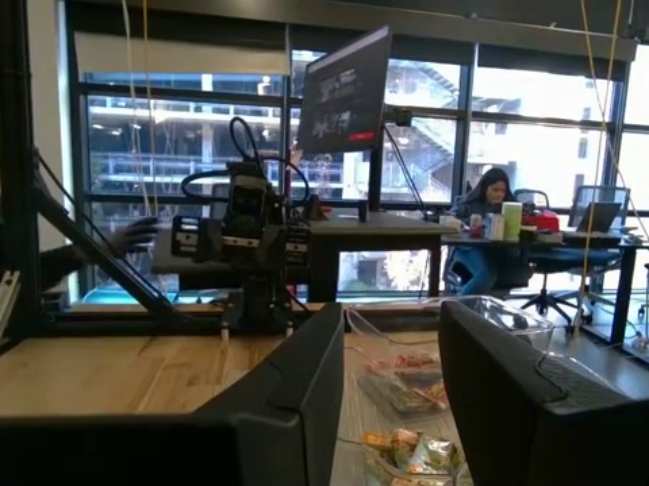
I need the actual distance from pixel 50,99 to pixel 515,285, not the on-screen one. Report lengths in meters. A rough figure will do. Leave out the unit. 3.3
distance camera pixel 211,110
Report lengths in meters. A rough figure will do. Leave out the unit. 3.4
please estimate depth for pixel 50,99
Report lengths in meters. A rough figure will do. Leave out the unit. 3.0
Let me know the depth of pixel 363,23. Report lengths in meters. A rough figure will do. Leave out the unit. 3.4
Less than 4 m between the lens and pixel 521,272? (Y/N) Y
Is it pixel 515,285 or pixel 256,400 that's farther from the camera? pixel 515,285
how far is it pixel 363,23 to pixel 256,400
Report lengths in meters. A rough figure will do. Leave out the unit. 3.8
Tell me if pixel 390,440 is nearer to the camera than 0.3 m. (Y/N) N
